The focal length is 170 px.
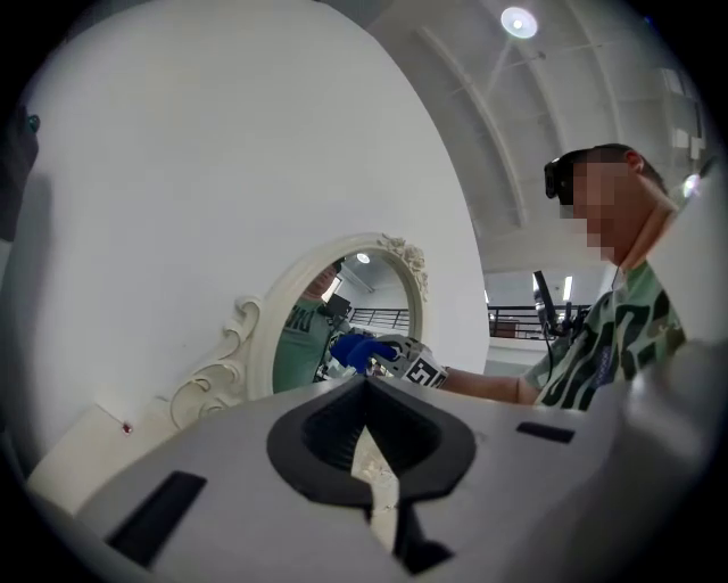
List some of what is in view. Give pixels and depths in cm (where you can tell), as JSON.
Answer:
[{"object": "mirror", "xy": [297, 343]}, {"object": "cloth", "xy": [361, 350], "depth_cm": 41.2}]

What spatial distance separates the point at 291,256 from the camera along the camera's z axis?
358mm

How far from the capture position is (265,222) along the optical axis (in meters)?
0.322

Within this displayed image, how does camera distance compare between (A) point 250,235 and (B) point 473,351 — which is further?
(B) point 473,351

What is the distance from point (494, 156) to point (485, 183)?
0.756m

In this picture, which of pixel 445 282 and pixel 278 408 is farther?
pixel 445 282

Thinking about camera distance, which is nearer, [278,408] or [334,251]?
[278,408]

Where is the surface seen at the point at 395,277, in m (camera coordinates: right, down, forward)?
(0.106, -0.046, 0.603)

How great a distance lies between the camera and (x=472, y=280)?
3.923 feet

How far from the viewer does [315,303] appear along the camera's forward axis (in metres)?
0.405

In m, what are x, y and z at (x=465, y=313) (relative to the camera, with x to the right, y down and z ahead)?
(0.659, 0.154, 1.028)

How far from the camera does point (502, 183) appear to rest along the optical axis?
3.350 metres

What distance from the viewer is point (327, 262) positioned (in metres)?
0.378

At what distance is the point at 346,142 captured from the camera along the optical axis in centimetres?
46.6

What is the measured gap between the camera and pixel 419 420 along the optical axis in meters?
0.063

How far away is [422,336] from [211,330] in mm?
620

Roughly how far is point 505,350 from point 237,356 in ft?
14.500

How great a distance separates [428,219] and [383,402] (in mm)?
847
